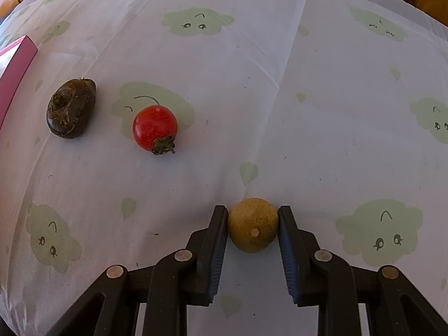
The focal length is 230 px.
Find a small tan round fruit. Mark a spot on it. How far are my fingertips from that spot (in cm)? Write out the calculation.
Where the fingertips would meet: at (253, 214), depth ≈ 12.9 cm
Small tan round fruit: at (252, 223), depth ≈ 10.3 cm
Forward = object depth - fingertip depth = 10.3 - 12.9 = -2.6 cm
Right of the fingertips ≈ -0.1 cm
Down from the fingertips ≈ -0.3 cm
Distance = sqrt(forward^2 + right^2 + down^2) = sqrt((-2.6)^2 + (-0.1)^2 + (-0.3)^2) = 2.6 cm
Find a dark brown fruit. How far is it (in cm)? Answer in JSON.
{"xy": [70, 108], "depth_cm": 12.0}
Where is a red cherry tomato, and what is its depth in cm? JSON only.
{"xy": [154, 124], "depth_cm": 12.0}
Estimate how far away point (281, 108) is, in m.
0.148
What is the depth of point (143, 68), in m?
0.158
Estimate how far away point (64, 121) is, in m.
0.119
